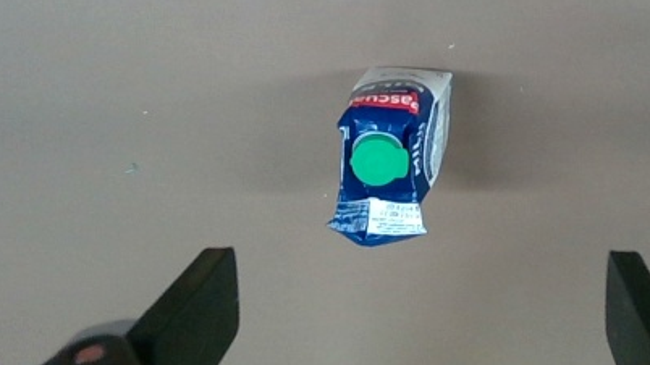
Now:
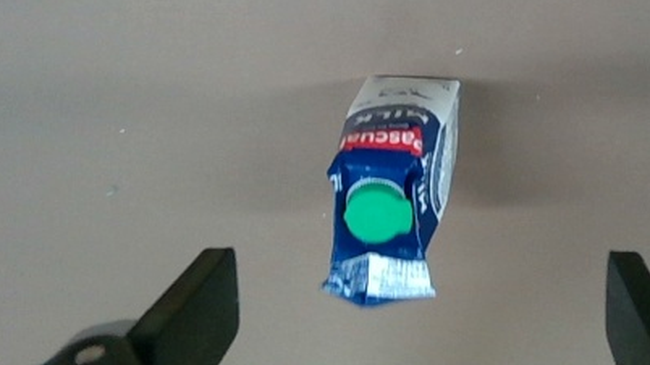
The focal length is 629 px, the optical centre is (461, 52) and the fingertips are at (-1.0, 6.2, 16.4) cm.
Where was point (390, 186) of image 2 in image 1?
[390, 137]
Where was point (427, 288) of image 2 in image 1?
[420, 226]
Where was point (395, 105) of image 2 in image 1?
[395, 80]
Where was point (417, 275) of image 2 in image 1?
[412, 215]
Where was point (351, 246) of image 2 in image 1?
[355, 188]
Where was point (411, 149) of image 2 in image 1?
[409, 108]
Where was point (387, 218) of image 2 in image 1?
[387, 165]
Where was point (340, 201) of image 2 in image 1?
[347, 148]
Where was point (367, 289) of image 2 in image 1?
[368, 229]
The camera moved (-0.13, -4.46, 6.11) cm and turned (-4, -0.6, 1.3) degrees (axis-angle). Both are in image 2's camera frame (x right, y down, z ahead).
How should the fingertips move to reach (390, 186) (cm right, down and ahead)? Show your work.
Same point in image 1: (390, 137)
Lens distortion: small
Corrected for the turn = (390, 137) rotated by (4, 0.6, -1.3) degrees = (399, 94)
Shift in y = 94 − 186 = -92 px
Pixels from centre = 94 − 52 = 42 px
Depth = (focal length × move down − pixels from centre × move ahead) ÷ shift = (629 × (-4.46) − 42 × 6.11) ÷ (-92) = (-2805.34 − 256.62) ÷ (-92) = -3061.96 ÷ (-92) = 33.3 cm
Right of the camera = (x − centre x) × depth ÷ focal length = (390 − 461) × 33.3 ÷ 629 = -3.8 cm
Down from the camera = (y − centre y) × depth ÷ focal length = (186 − 52) × 33.3 ÷ 629 = 7.1 cm
From the fingertips = (right, down, depth) − fingertips = (-3.8, 7.1, 33.3) − (-1.0, 6.2, 16.4) = (-2.8, 0.9, 16.9) cm
Would the fingertips close on that exact spot? no
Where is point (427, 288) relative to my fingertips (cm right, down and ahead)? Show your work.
Same point in image 1: (420, 226)
Lens distortion: small
Corrected for the turn = (420, 226) rotated by (4, 0.6, -1.3) degrees = (431, 180)
Shift in y = 180 − 288 = -108 px
Pixels from centre = 180 − 52 = 128 px
Depth = (focal length × move down − pixels from centre × move ahead) ÷ shift = (629 × (-4.46) − 128 × 6.11) ÷ (-108) = (-2805.34 − 782.08) ÷ (-108) = -3587.42 ÷ (-108) = 33.2 cm
Right of the camera = (x − centre x) × depth ÷ focal length = (427 − 461) × 33.2 ÷ 629 = -1.8 cm
Down from the camera = (y − centre y) × depth ÷ focal length = (288 − 52) × 33.2 ÷ 629 = 12.5 cm
From the fingertips = (right, down, depth) − fingertips = (-1.8, 12.5, 33.2) − (-1.0, 6.2, 16.4) = (-0.8, 6.3, 16.8) cm
Would the fingertips close on that exact spot? no
